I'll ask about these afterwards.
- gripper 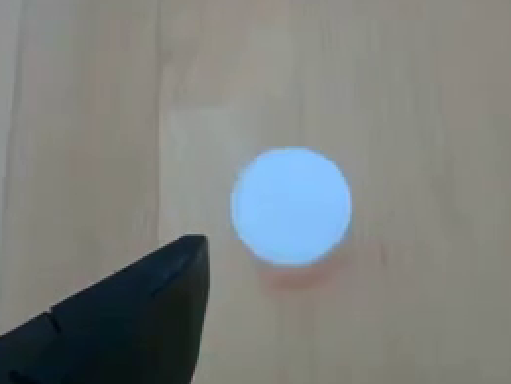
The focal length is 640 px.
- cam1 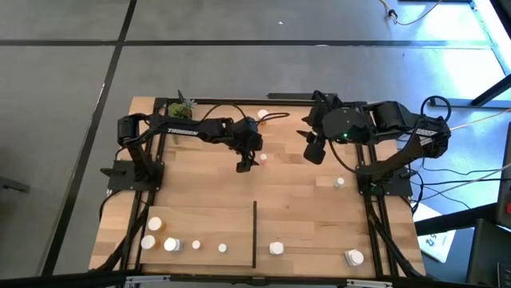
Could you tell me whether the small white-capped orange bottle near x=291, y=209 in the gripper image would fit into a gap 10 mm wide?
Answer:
no
